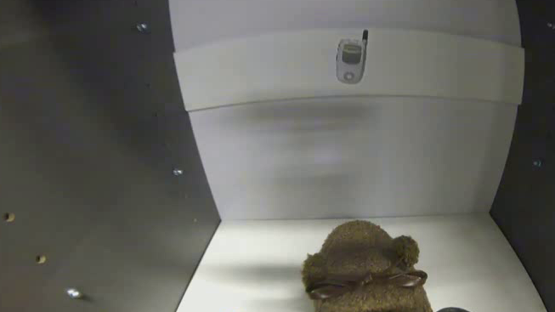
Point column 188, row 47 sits 0.240m from the camera.
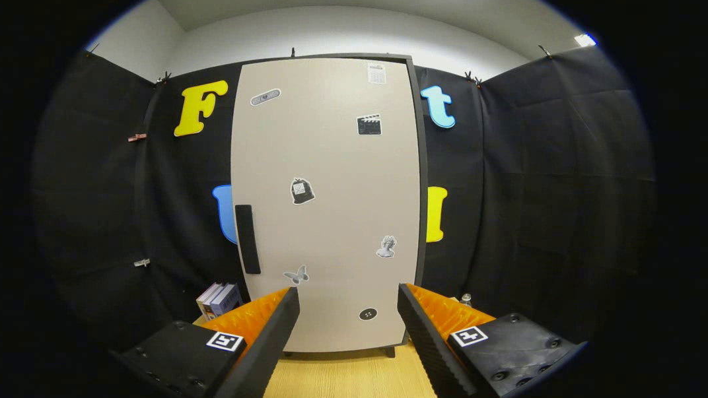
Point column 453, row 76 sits 0.943m from the camera.
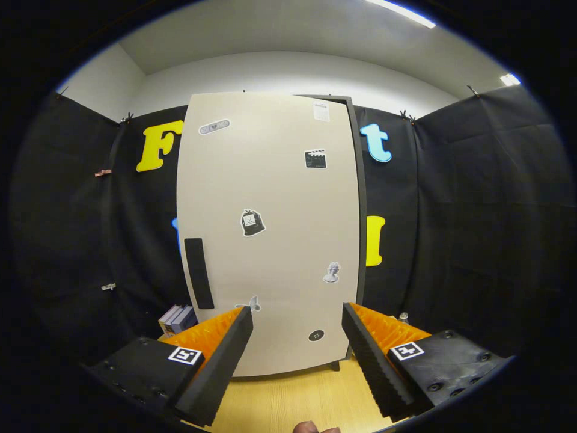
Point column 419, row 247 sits 0.945m from the camera.
